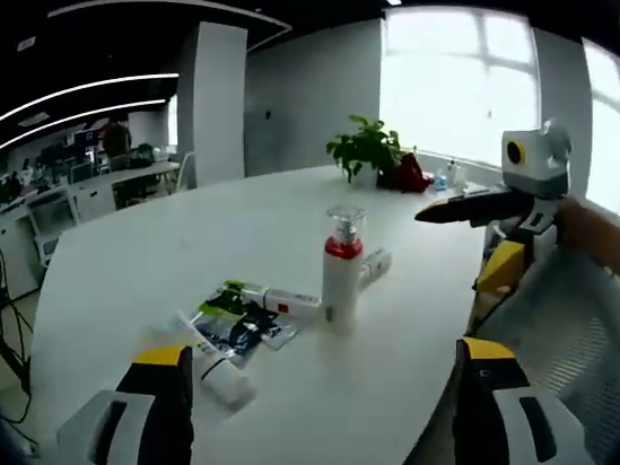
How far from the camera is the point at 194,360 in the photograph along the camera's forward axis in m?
0.22

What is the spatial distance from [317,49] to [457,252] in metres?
3.18

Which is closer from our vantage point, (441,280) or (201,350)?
(201,350)

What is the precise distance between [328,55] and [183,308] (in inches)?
126.89

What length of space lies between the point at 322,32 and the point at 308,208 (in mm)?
3023

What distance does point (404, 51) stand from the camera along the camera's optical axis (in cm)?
191.4

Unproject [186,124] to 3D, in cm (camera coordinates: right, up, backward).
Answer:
(-153.0, 133.2, -246.4)

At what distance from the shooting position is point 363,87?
2.36 meters

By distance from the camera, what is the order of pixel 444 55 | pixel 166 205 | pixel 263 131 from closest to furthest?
1. pixel 166 205
2. pixel 444 55
3. pixel 263 131

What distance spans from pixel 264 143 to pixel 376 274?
3.50 metres

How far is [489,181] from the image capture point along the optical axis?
71.57 inches

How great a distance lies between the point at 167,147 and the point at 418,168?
16.134 ft

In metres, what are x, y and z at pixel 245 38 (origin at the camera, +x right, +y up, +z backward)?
(-0.895, 2.623, -2.366)

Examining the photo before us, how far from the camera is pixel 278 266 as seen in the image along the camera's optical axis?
0.46 m

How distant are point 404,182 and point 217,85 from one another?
2.61m

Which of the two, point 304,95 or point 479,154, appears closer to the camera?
point 479,154

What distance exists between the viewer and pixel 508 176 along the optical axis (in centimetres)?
18.7

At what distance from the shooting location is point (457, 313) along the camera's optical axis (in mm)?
323

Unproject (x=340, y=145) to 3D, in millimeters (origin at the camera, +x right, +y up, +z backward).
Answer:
(145, 422, -1095)

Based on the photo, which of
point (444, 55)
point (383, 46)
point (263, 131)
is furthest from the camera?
point (263, 131)

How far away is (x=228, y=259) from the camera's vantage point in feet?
1.58

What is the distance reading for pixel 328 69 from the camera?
2.52 meters

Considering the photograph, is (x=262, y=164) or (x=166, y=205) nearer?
(x=166, y=205)
